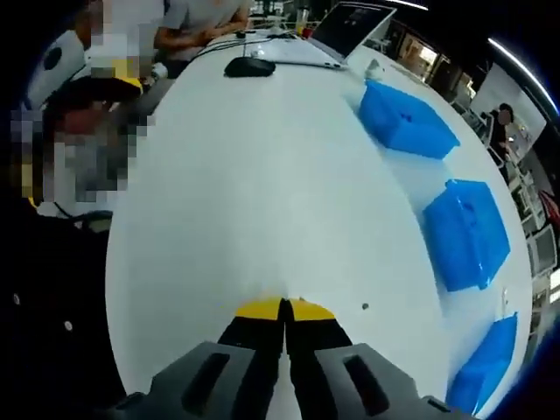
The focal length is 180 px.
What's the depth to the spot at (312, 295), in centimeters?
12.6 cm
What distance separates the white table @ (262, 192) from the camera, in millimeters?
161 mm
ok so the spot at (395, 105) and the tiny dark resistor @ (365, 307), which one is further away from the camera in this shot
the spot at (395, 105)
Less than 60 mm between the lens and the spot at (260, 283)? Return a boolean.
false
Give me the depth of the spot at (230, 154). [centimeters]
17.8 cm
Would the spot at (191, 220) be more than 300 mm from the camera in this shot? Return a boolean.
false
